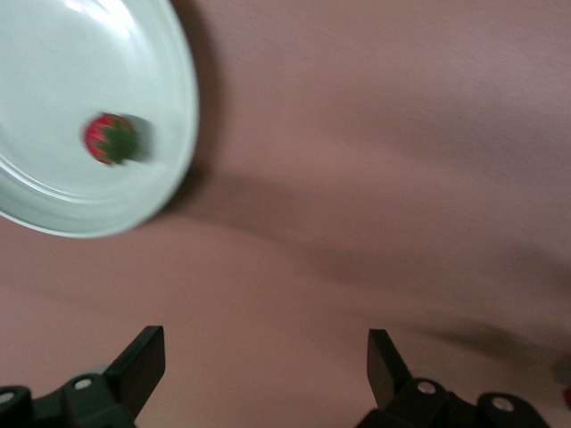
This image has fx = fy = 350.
- the plate at pixel column 80, row 58 left or right of hand: left
- the small red strawberry at pixel column 110, row 135 horizontal side vs hand: left
- fingers-to-small red strawberry at pixel column 110, row 135 vertical offset, tool frame (inches; count up as positive): 4.2
